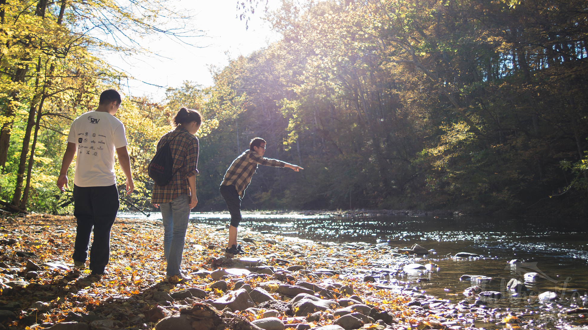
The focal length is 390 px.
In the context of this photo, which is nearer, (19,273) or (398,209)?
(19,273)

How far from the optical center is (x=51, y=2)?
31.0 ft

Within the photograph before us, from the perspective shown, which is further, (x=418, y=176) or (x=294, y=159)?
(x=294, y=159)

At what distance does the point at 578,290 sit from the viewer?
14.2 ft

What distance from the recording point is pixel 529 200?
730 inches

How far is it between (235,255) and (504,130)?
1689 centimetres

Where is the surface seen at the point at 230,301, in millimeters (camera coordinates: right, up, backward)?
(-524, -1121, -3250)

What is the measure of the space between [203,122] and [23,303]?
12415 millimetres

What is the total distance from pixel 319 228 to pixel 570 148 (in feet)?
38.1

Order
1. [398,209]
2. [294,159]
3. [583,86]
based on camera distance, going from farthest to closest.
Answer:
[294,159], [398,209], [583,86]

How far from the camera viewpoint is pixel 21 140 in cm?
1358

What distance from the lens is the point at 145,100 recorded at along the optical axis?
11316 millimetres

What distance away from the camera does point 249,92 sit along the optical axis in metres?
46.4

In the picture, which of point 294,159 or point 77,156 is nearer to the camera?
point 77,156

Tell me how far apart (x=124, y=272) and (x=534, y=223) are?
1392cm

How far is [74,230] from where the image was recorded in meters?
8.11

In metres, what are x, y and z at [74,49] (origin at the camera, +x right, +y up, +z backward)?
(-4.66, 2.46, -8.37)

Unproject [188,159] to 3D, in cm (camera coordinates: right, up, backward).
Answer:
(-110, 6, -413)

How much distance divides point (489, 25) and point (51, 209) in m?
21.8

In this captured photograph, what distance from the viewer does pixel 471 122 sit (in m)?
20.0

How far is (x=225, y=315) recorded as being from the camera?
2826 mm

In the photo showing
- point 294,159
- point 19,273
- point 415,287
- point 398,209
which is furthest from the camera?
point 294,159

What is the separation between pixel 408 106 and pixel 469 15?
7.11 metres
